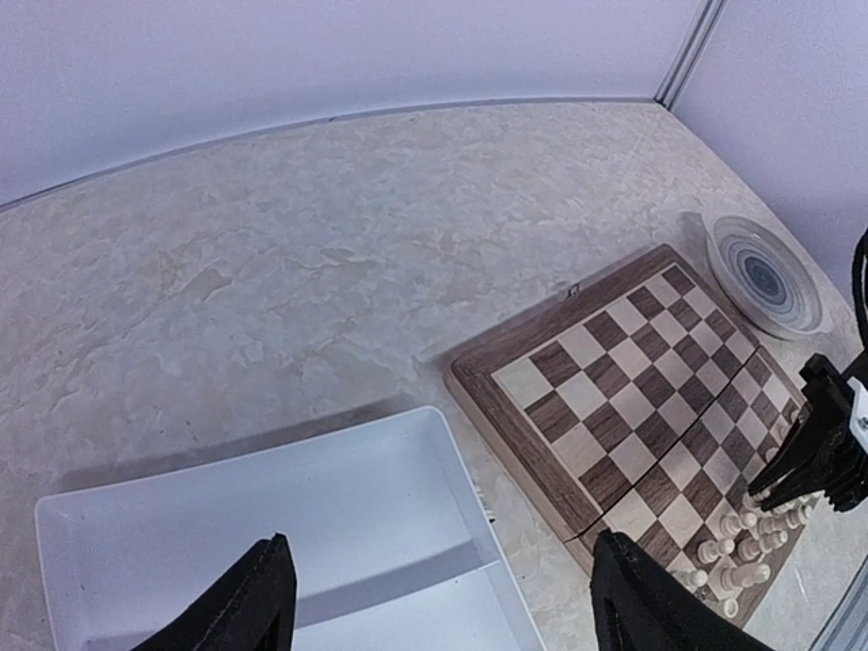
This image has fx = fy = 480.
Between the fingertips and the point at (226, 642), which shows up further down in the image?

In the image, the point at (226, 642) appears further down.

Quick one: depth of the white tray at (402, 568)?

Looks like 264 mm.

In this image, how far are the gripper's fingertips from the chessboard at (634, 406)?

Estimated at 280 mm.

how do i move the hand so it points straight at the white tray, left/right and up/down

21 mm left and 160 mm down to line up with the white tray.

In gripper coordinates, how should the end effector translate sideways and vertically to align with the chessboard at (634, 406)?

In gripper coordinates, pointing the fingers straight at the chessboard at (634, 406) calls for a shift of 147 mm right and 112 mm down.

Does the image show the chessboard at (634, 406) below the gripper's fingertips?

No.

